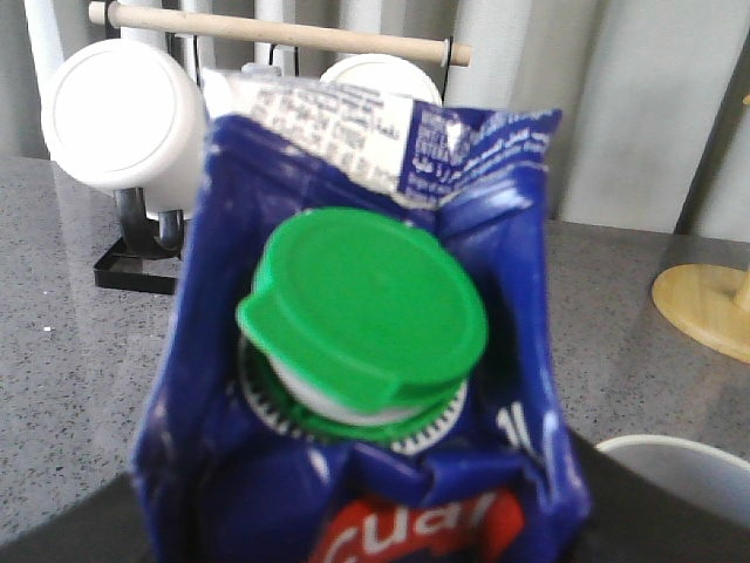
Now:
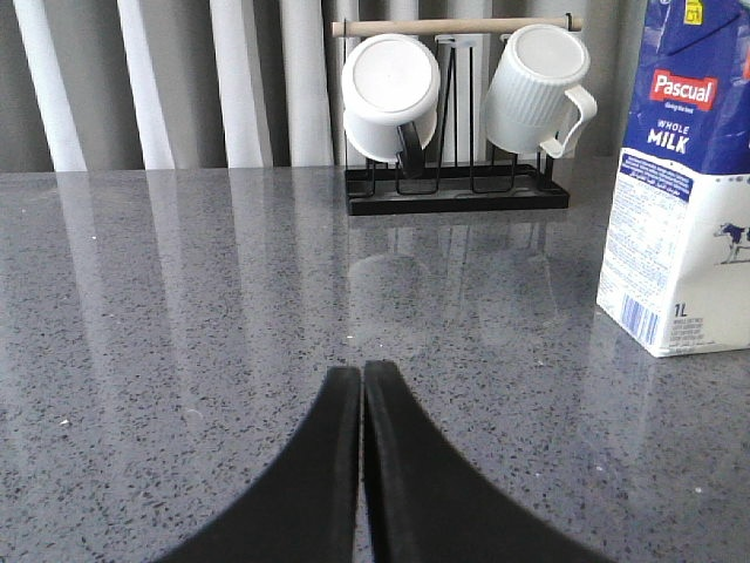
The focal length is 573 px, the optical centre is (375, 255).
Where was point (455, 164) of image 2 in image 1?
hidden
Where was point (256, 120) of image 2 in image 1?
hidden
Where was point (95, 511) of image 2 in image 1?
out of view
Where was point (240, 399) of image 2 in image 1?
out of view
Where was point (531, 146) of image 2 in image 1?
hidden
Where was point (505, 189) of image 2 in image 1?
hidden
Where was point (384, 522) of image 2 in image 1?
on the gripper
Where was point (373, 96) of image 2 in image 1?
[69, 141]
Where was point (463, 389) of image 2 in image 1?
out of view
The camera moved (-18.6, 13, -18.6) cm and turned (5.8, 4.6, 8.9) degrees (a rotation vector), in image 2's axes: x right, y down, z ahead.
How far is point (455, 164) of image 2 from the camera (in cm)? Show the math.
Same point in image 1: hidden, so can't triangulate
Estimated depth ≈ 68.3 cm
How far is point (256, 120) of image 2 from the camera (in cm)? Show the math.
Same point in image 1: hidden, so can't triangulate
Estimated depth ≈ 71.7 cm
